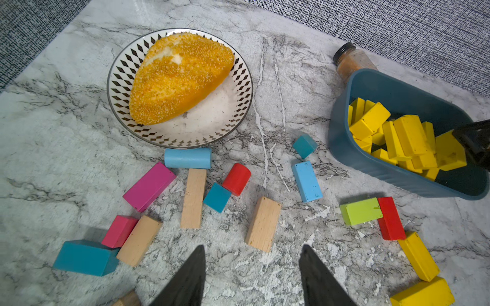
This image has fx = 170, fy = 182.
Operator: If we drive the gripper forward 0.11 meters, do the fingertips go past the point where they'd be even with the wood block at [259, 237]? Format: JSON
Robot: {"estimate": true}
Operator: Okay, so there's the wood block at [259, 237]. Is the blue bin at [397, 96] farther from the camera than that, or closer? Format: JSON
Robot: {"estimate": "farther"}
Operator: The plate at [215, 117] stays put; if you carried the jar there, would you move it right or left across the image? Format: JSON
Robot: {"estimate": "left"}
